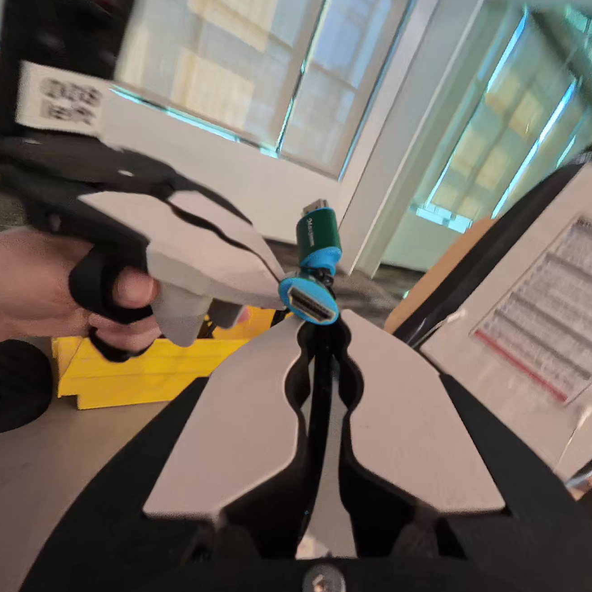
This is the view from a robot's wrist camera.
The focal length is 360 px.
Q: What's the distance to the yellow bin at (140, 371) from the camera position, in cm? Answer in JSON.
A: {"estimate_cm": 39}
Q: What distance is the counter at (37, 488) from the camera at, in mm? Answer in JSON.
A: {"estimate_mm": 308}
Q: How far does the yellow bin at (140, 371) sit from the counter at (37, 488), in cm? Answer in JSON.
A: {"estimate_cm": 13}
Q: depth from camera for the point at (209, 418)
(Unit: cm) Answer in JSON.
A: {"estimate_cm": 8}
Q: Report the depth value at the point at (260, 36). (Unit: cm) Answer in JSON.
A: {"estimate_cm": 273}
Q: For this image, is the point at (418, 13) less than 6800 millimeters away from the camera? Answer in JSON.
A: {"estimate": true}
